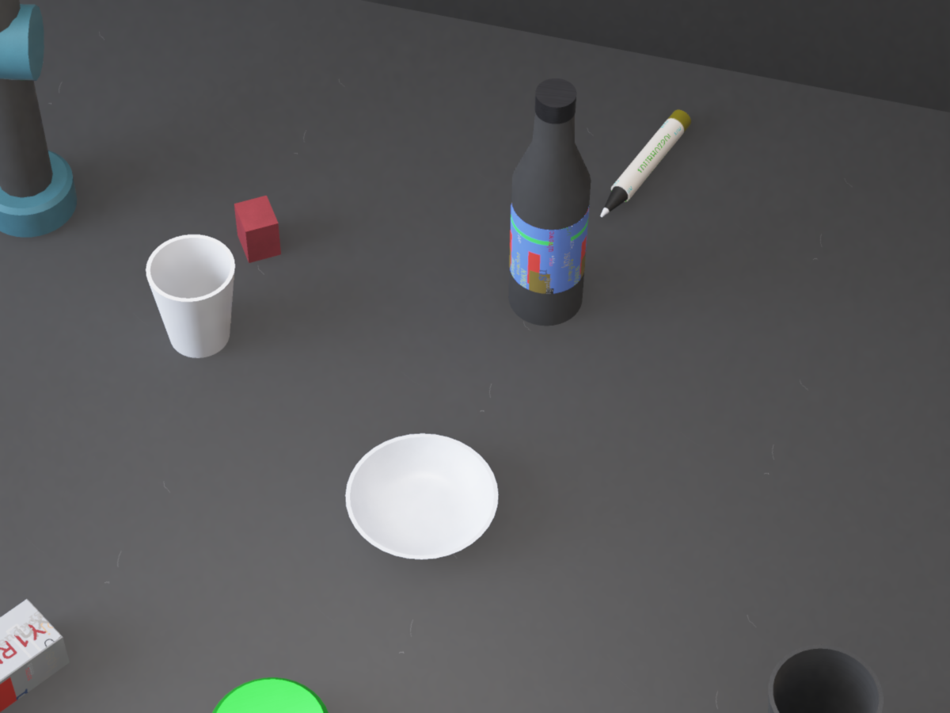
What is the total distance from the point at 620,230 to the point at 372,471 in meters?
0.326

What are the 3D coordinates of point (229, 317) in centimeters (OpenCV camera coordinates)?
(-19.2, -3.1, 173.2)

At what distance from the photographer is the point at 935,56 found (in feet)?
6.155

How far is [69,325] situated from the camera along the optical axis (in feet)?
5.784

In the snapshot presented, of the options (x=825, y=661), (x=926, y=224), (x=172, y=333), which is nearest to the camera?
(x=825, y=661)

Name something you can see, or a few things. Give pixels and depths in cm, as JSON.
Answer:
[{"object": "bottle", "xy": [549, 214], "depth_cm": 166.3}, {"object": "bowl", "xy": [421, 496], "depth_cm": 165.8}]

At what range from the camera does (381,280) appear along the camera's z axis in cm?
179.5

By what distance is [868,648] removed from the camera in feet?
5.194

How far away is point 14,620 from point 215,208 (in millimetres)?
439

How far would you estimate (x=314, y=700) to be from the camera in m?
1.513

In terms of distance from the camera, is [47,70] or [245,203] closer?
[245,203]

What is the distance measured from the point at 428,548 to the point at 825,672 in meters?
0.315

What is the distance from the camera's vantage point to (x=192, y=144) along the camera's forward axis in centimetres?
188.8

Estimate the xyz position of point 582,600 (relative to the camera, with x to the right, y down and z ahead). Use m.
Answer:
(0.078, 0.178, 1.606)

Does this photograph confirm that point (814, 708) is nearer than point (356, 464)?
Yes

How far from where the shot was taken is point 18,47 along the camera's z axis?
5.471ft

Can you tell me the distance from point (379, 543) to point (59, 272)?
0.384 metres

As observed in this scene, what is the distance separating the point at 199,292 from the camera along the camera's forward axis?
5.754 feet
